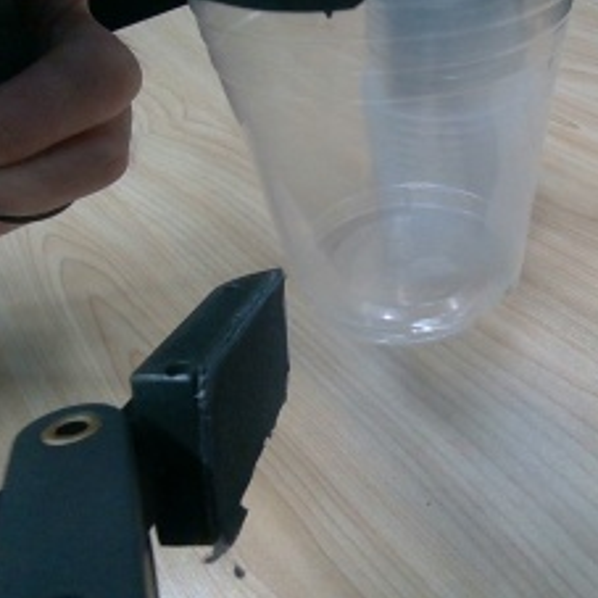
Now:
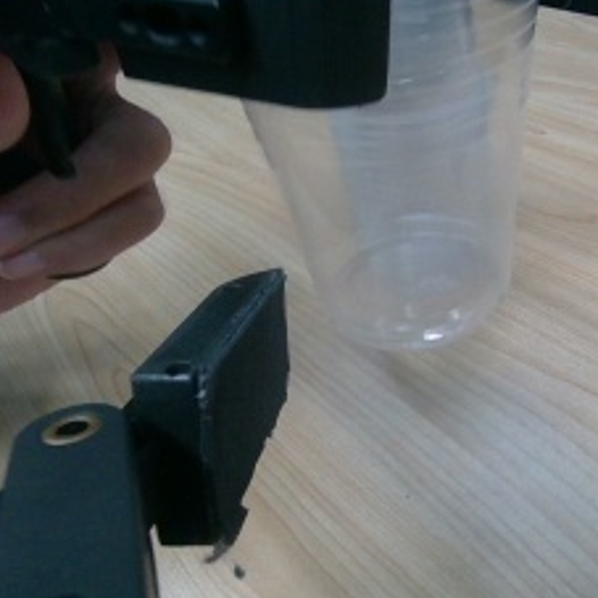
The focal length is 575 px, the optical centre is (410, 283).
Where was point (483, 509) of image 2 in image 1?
[504, 523]
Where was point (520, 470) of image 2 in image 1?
[543, 484]
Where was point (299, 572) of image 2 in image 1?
[317, 576]
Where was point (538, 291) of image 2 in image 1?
[566, 296]
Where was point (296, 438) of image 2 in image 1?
[316, 436]
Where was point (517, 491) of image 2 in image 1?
[539, 506]
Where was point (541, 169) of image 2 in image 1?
[573, 166]
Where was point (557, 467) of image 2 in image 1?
[580, 484]
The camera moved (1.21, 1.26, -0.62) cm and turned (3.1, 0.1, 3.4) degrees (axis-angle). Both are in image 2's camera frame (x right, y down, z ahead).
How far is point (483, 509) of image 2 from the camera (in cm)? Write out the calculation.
Same point in image 1: (504, 523)
Lens distortion: small
Corrected for the turn = (504, 523) rotated by (-3.1, -0.1, -3.4) degrees = (521, 554)
Parallax in y = 554 - 509 = 45 px
Pixels from centre = 554 - 283 = 271 px
Depth = (focal length * move down - pixels from centre * move ahead) / parallax = (575 * 1.26 - 271 * (-0.62)) / 45 = (724.5 - (-168.02)) / 45 = 892.52 / 45 = 19.8 cm
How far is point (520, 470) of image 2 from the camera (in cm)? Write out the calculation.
Same point in image 1: (543, 484)
Lens distortion: small
Corrected for the turn = (543, 484) rotated by (-3.1, -0.1, -3.4) degrees = (557, 511)
Parallax in y = 511 - 470 = 41 px
Pixels from centre = 511 - 283 = 228 px
Depth = (focal length * move down - pixels from centre * move ahead) / parallax = (575 * 1.26 - 228 * (-0.62)) / 41 = (724.5 - (-141.36)) / 41 = 865.86 / 41 = 21.1 cm
